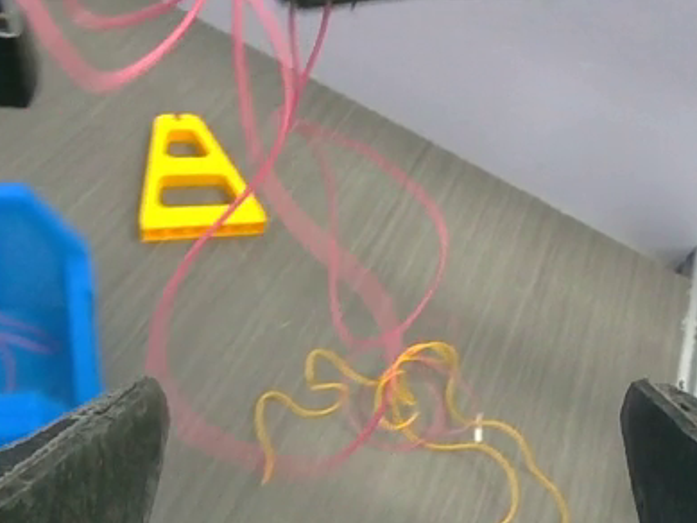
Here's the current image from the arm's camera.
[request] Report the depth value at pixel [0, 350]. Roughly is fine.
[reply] 21 in
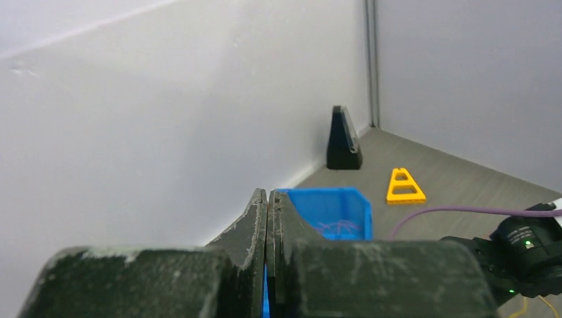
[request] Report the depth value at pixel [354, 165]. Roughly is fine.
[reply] 37 in
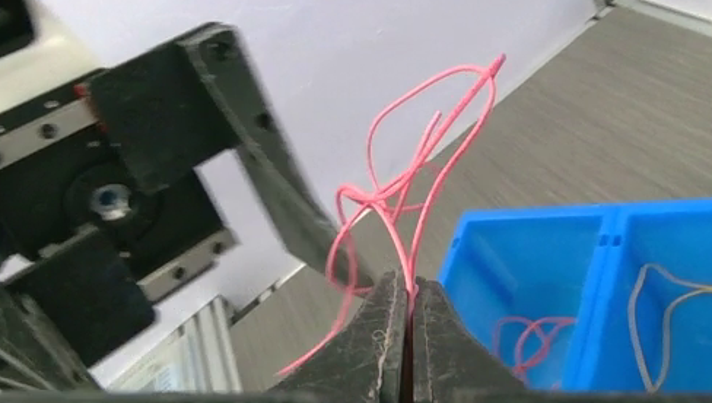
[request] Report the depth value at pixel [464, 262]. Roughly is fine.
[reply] 23 in
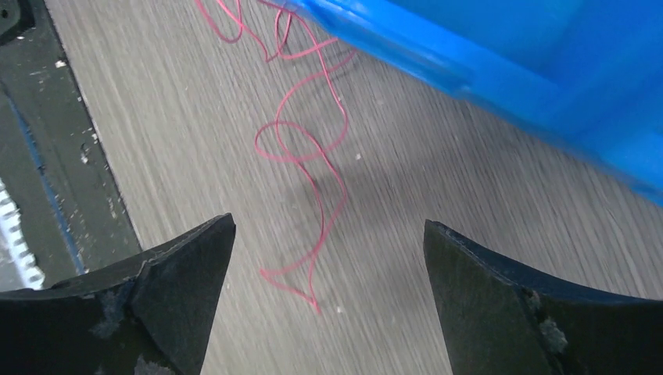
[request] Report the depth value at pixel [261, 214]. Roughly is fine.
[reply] 8 in
